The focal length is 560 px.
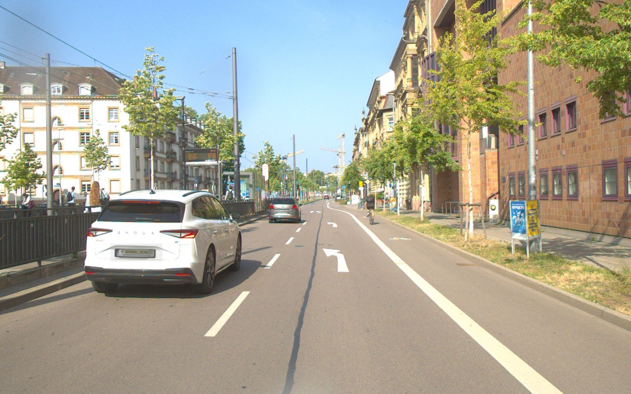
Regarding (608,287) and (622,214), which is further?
(622,214)

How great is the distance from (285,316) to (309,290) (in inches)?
78.6

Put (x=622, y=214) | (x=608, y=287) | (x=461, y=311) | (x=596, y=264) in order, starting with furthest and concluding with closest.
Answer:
(x=622, y=214), (x=596, y=264), (x=608, y=287), (x=461, y=311)

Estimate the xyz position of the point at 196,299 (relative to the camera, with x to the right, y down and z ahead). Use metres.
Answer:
(-1.73, 1.42, 8.20)

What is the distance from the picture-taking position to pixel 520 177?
73.5ft

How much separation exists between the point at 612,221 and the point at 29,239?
13.7 m

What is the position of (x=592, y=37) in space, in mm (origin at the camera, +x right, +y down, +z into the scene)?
(3926, -2154, 7948)

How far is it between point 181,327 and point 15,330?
6.15 ft

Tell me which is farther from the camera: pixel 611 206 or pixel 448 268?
pixel 611 206

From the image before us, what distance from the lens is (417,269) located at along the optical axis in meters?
12.1

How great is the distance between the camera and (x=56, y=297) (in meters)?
8.57

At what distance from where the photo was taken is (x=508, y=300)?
27.9 feet

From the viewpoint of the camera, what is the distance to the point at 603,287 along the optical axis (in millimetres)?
8784

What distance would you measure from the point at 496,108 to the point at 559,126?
3103mm

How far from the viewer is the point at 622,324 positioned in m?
7.00

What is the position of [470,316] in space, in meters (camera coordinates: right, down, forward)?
(2.06, 1.51, 7.45)

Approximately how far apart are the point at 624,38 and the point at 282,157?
4356 centimetres

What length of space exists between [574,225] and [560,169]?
197 cm

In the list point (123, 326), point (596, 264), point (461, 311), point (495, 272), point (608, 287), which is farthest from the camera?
point (495, 272)

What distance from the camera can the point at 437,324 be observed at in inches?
273

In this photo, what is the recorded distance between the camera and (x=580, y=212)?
55.5 feet

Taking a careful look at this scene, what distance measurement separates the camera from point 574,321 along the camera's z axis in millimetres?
7162

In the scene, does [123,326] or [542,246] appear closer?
[123,326]
